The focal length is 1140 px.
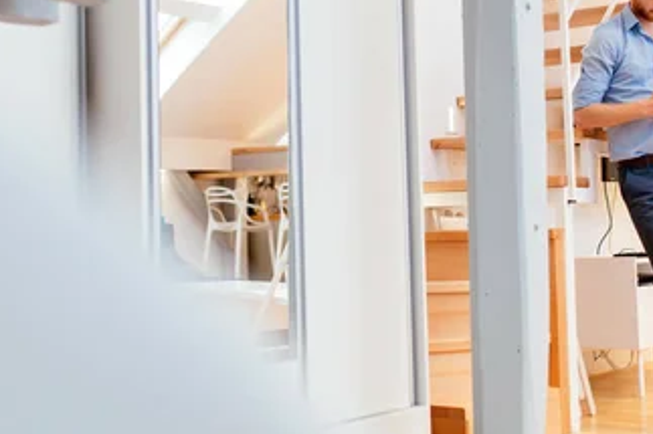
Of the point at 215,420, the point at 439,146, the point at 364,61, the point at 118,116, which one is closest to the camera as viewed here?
the point at 215,420

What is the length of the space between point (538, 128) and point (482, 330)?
572 mm

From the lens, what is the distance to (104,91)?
2745 millimetres

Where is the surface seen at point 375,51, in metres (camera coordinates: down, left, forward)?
(-0.49, -0.14, 3.40)

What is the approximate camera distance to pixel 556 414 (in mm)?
3682

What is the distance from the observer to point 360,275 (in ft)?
10.8

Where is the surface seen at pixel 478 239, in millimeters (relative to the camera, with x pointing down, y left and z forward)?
(59, -413, 3157)

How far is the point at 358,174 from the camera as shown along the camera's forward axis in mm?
3307

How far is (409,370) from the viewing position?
3.51m

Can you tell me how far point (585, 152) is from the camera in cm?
548

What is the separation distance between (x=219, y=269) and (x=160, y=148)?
44 centimetres

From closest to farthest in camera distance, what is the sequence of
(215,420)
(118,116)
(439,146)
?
1. (215,420)
2. (118,116)
3. (439,146)

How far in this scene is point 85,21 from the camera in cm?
276

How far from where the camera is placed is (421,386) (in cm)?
353

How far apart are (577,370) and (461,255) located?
55 cm

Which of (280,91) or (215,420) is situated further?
(280,91)

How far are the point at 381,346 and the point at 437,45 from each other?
7.85 ft

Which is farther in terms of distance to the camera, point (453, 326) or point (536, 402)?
point (453, 326)

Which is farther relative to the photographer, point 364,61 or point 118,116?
point 364,61

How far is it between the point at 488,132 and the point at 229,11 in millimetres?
780

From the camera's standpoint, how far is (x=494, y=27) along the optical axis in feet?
10.2

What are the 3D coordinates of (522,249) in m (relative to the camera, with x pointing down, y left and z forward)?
(0.08, -0.52, 3.07)

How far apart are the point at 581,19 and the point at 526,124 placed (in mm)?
2712
